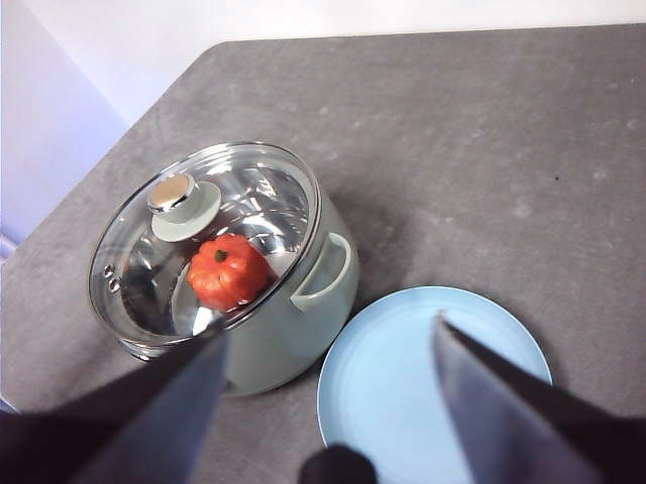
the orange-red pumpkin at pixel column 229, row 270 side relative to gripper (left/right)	left
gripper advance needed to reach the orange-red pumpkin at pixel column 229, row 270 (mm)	294
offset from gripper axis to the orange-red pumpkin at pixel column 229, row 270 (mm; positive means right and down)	-100, 118
